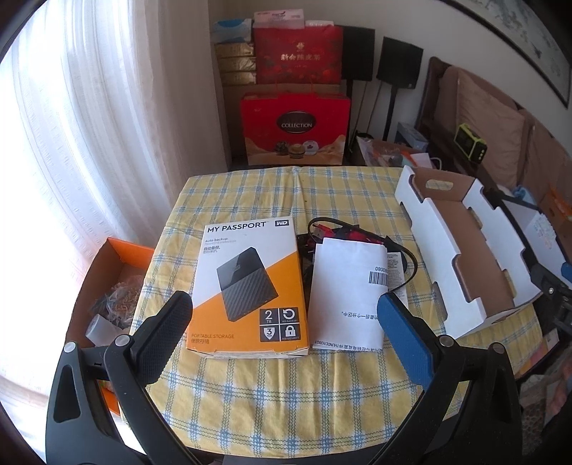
Could you estimate how far the yellow checked tablecloth seen at <286, 386> is from the camera?
A) 3 inches
B) 6 inches
B) 6 inches
Let me know the depth of the barcode seen at <378, 278>.
A) 12 inches
B) 3 inches
C) 5 inches
D) 8 inches
D) 8 inches
Which lies at the greater depth: the spot at <286, 300> or the spot at <285, 103>?
A) the spot at <286, 300>
B) the spot at <285, 103>
B) the spot at <285, 103>
